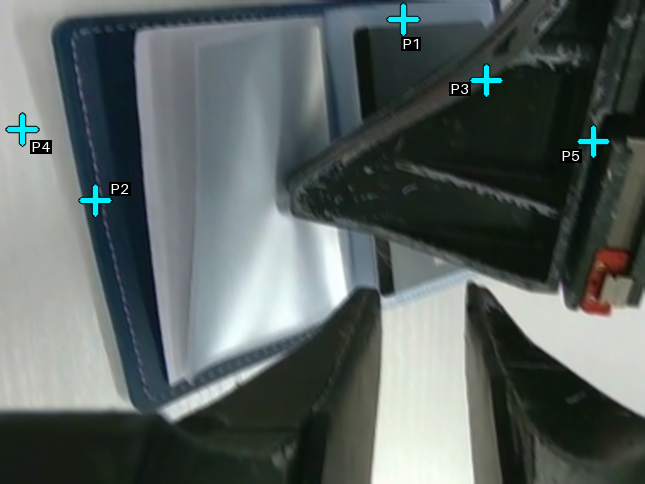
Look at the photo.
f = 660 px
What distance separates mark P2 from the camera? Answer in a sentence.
The distance from the camera to mark P2 is 176 mm.
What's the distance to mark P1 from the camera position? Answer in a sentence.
The range from the camera to mark P1 is 213 mm.
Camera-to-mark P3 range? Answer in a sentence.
Mark P3 lies at roughly 156 mm from the camera.
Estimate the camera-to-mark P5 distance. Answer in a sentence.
The distance from the camera to mark P5 is 145 mm.
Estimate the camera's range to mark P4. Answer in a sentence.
In camera coordinates, mark P4 has a depth of 165 mm.
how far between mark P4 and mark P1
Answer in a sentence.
The estimated distance from mark P1 to mark P4 is 117 mm.
